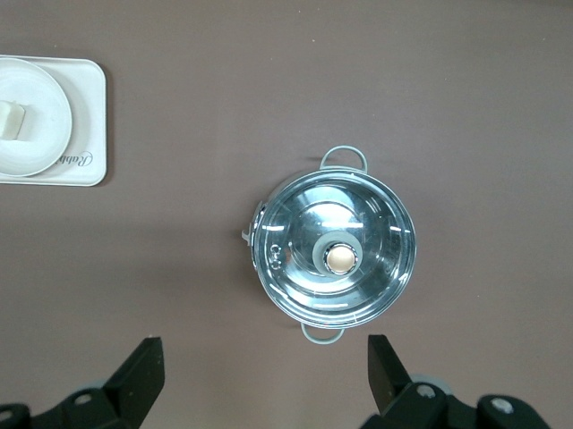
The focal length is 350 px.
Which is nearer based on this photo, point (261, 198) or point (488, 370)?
point (261, 198)

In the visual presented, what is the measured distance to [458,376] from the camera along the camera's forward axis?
2.219 feet

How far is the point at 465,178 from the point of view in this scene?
25.01 inches

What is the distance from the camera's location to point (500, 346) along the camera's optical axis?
2.202 ft

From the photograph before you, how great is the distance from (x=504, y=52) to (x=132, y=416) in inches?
29.68

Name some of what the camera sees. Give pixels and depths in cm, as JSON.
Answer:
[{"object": "pot", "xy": [313, 290], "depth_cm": 57.8}]

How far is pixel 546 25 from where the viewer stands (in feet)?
1.997

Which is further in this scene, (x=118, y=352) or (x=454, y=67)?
(x=118, y=352)

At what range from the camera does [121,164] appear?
622 millimetres

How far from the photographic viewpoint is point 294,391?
2.211ft

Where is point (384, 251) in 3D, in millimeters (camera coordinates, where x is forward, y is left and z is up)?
(566, -156, -58)

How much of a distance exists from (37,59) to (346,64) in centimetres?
54.2

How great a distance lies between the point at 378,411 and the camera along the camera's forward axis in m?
0.679

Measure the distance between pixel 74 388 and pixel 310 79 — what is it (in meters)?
0.736

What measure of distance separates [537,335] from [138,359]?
0.788 metres

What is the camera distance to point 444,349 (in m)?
0.670

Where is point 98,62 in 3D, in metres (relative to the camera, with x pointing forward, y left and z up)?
(0.602, 0.335, 0.271)
